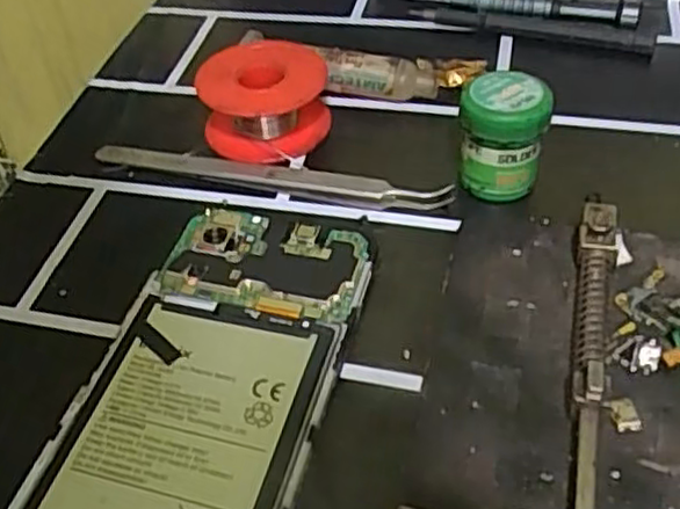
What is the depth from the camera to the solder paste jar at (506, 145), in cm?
28.3
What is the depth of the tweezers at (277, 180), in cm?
30.7
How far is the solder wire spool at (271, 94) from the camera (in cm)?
32.6
